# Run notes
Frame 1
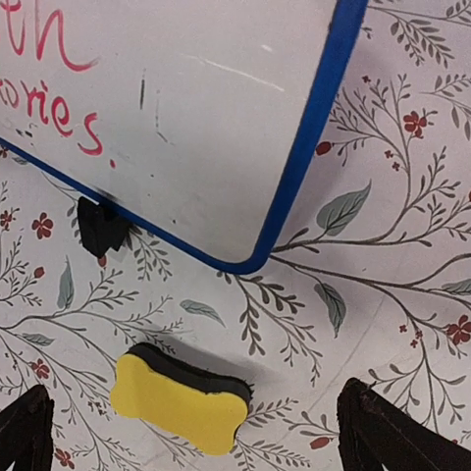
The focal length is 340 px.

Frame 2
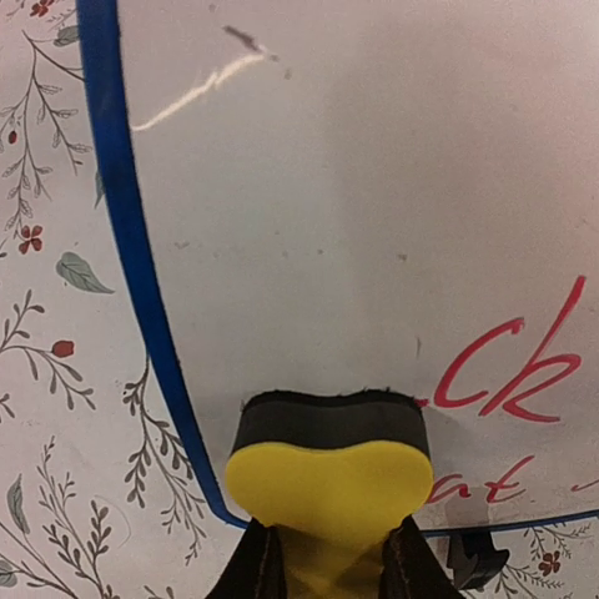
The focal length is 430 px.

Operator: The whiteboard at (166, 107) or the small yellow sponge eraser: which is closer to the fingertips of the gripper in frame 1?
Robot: the small yellow sponge eraser
